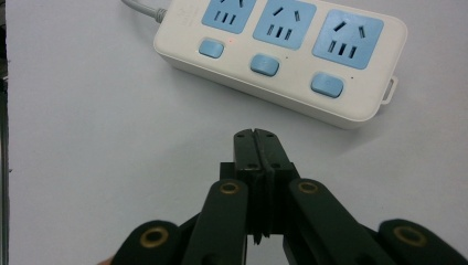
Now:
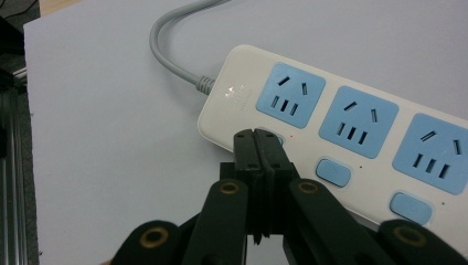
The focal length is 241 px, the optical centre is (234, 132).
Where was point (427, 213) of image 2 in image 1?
[340, 86]
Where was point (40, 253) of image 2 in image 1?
[10, 170]
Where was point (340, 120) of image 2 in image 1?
[270, 23]
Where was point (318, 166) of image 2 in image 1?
[252, 61]
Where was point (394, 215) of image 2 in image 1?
[314, 93]
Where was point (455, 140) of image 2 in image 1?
[360, 27]
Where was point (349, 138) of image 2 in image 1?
[277, 36]
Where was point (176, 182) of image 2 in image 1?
[138, 103]
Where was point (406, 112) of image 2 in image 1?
[322, 10]
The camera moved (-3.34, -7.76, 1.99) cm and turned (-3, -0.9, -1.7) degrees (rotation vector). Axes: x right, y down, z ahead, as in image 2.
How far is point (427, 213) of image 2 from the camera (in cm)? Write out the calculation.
Match in image 1: (340, 86)
Lens distortion: small
Without the rotation = (340, 86) rotated by (3, 0.9, 1.7) degrees = (347, 76)
Shift in y = 76 − 213 = -137 px
Pixels from centre = 76 − 132 = -56 px
Depth = (focal length × move down − pixels from centre × move ahead) / shift = (241 × (-7.76) − (-56) × 1.99) / (-137) = (-1870.16 − (-111.44)) / (-137) = -1758.72 / (-137) = 12.8 cm
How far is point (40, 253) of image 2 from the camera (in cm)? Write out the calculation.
Match in image 1: (10, 170)
Lens distortion: small
Without the rotation = (10, 170) rotated by (3, 0.9, 1.7) degrees = (17, 150)
Shift in y = 150 − 253 = -103 px
Pixels from centre = 150 − 132 = 18 px
Depth = (focal length × move down − pixels from centre × move ahead) / shift = (241 × (-7.76) − 18 × 1.99) / (-103) = (-1870.16 − 35.82) / (-103) = -1905.98 / (-103) = 18.5 cm
